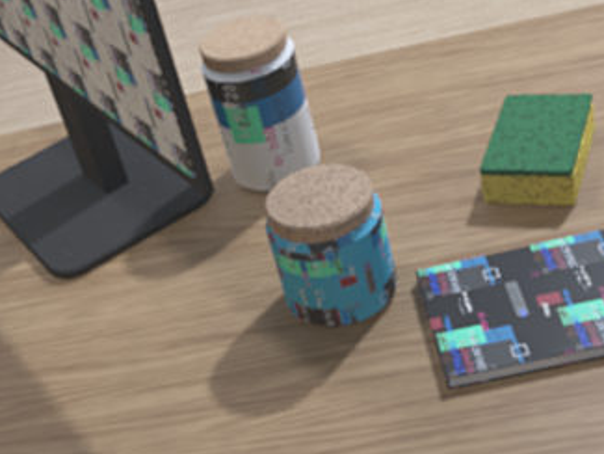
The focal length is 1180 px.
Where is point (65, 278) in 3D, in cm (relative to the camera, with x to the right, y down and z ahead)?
(-20.7, 4.5, 101.9)

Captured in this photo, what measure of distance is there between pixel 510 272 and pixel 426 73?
1.090 feet

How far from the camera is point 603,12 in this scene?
46.68 inches

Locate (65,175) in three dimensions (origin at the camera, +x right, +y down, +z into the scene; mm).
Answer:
(-232, -50, 1142)

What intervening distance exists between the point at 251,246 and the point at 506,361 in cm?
26.8

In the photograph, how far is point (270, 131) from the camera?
1018mm

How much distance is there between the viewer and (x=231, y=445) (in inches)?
32.46

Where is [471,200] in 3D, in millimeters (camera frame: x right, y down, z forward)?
(138, -22, 990)

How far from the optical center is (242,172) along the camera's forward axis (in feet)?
3.46

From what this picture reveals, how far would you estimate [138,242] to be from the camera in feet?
3.41

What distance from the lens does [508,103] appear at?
1.03 meters

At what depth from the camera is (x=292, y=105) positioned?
1.02 m

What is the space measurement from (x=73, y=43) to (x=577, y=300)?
421 millimetres

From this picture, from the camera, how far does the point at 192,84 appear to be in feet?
9.33

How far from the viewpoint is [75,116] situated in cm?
105.2
